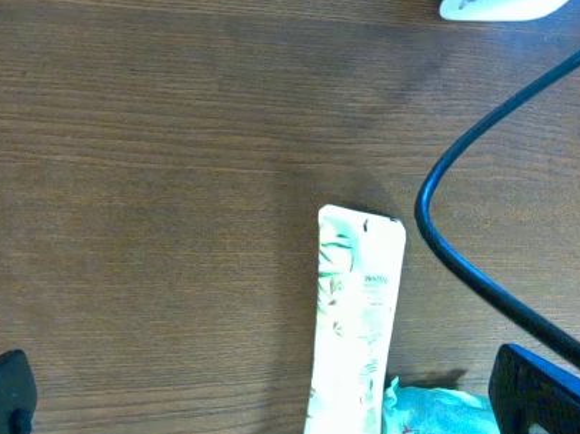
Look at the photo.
<question>What distance along the pointing axis separates the jaws from the teal packet?
A) 3in
B) 5in</question>
<answer>B)</answer>
<question>You're looking through the wrist camera. How would you move to aim straight at the teal packet?
A) right by 4in, up by 7in
B) left by 4in, down by 7in
C) left by 4in, up by 7in
D) right by 4in, down by 7in</question>
<answer>D)</answer>
